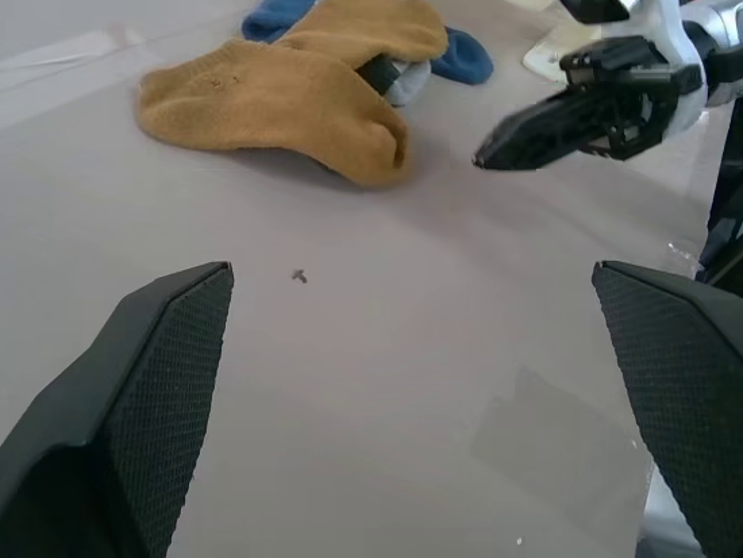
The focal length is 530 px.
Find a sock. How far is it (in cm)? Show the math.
Pixel: (250, 95)
Opposite edges: (147, 76), (407, 133)
Size in the image = √((407 − 147)² + (133 − 76)²) = 266 px
Physical size ≈ 16.6 cm
Depth = focal length × physical size / size in the image = 530 × 16.6 / 266 = 33.1 cm
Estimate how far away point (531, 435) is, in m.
0.23
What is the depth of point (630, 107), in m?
0.28
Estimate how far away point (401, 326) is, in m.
0.25
